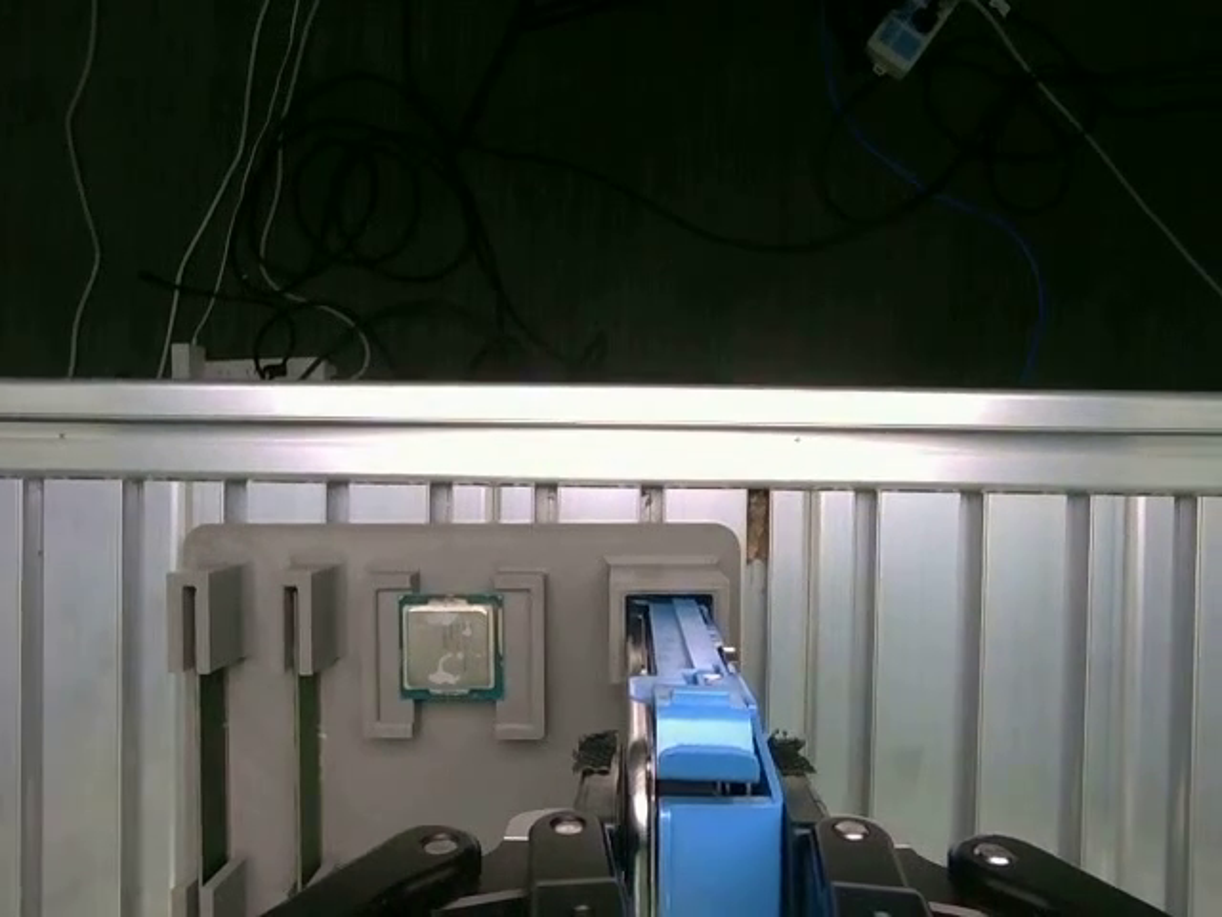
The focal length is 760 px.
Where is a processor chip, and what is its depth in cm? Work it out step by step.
Position in the image: (447, 631)
Edge pixels: (450, 597), (450, 698)
Apparent span = 698 - 597 = 101 px
Physical span ≈ 3.6 cm
Depth = focal length * physical span / apparent span = 760 * 3.6 / 101 = 27.1 cm
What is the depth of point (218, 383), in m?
0.288
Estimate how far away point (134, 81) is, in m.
1.147
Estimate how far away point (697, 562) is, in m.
0.273
